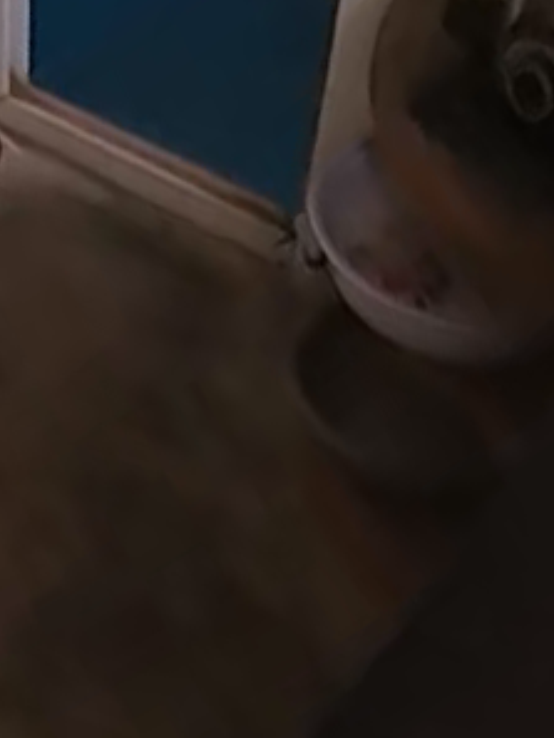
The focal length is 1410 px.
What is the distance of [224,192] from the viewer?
216.1cm

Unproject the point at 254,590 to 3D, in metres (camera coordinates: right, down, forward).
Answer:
(-0.027, 0.261, 1.668)

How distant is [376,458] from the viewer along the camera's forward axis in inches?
66.63

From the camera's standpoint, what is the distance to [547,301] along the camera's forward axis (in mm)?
1576

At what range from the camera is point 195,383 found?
1831mm

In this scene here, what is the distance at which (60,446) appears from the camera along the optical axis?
5.921ft

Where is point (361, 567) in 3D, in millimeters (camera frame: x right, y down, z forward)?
(97, 231, 1653)

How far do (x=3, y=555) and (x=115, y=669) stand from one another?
210 mm

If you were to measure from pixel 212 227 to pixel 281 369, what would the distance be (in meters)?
0.376

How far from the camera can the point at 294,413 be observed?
1758 millimetres

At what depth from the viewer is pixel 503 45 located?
1425mm

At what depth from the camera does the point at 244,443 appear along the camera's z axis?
5.821 feet

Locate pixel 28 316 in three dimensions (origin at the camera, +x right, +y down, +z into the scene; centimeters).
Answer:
(-34.5, -7.2, 194.2)

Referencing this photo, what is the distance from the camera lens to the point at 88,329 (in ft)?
6.306
